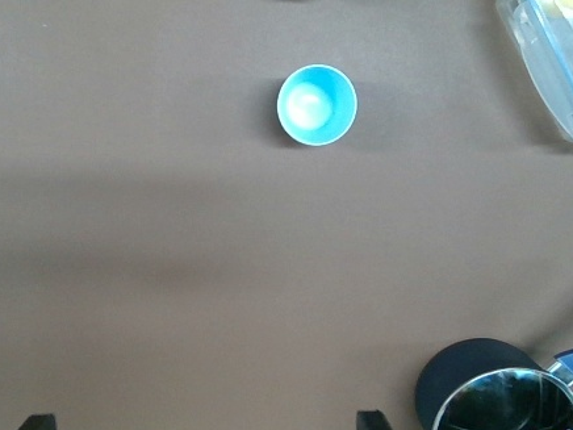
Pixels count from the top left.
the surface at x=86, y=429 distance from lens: 64.1 cm
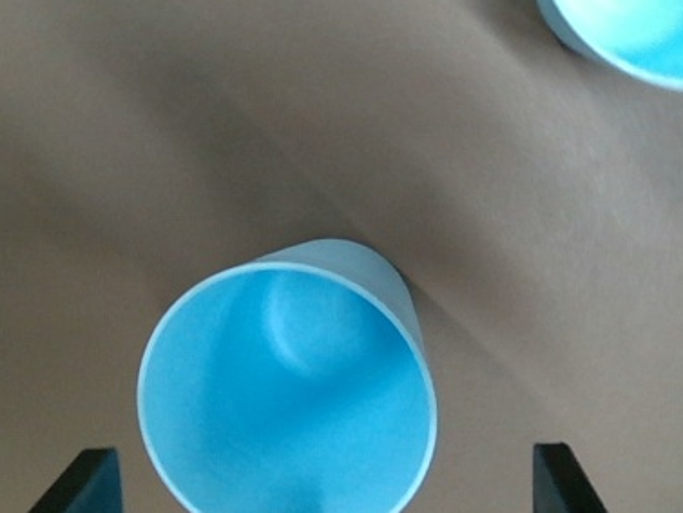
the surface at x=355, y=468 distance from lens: 20.5 cm
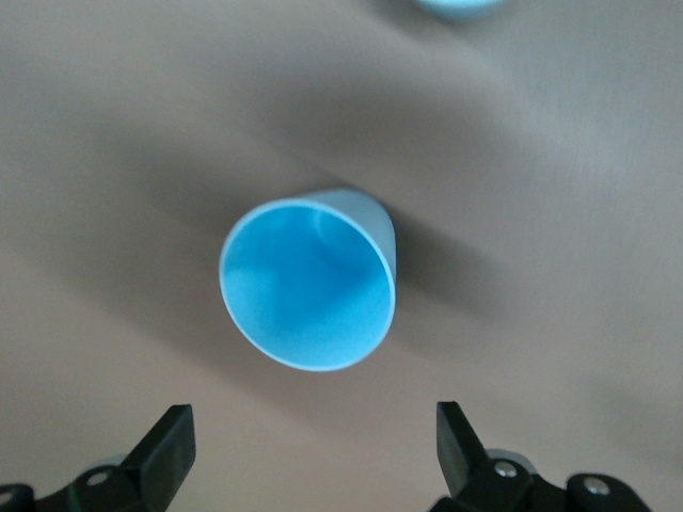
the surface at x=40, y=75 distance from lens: 26.5 cm
